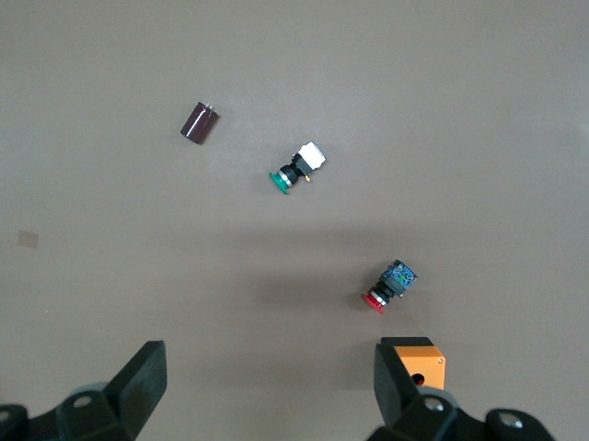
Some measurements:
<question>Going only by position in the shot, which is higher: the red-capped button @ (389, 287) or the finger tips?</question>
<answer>The red-capped button @ (389, 287)</answer>
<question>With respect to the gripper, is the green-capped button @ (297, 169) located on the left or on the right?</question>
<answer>Right</answer>
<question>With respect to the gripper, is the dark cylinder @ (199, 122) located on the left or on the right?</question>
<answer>Left</answer>
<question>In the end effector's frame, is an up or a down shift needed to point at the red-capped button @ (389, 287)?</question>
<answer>Down</answer>
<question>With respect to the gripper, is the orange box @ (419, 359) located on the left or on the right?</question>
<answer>Right</answer>
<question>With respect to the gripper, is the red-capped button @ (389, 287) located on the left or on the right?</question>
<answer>Right</answer>
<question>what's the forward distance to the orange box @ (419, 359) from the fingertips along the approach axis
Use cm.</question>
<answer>31.3 centimeters</answer>
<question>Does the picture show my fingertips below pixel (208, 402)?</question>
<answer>No</answer>
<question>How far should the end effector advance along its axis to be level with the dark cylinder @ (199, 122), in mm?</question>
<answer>345 millimeters</answer>
